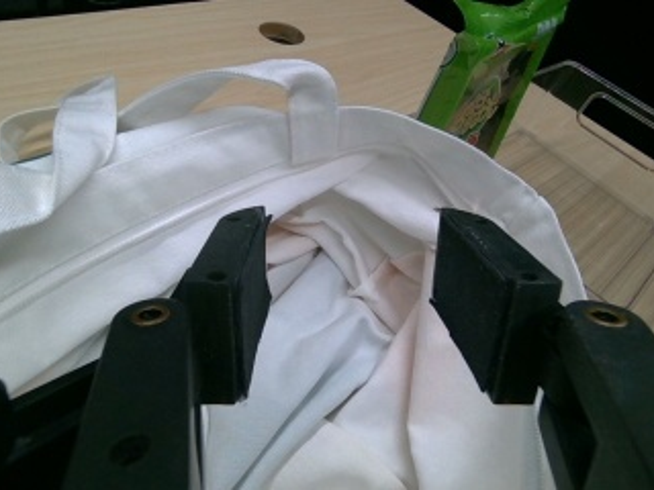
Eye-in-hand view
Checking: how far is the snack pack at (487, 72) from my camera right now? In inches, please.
9.5in.
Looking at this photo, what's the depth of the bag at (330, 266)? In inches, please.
10.2in.
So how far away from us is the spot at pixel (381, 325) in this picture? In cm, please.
24.8cm.
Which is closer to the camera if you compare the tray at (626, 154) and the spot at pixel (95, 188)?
The spot at pixel (95, 188).
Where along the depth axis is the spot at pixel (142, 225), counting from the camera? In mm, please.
185mm.
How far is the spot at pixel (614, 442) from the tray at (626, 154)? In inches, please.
17.9in.
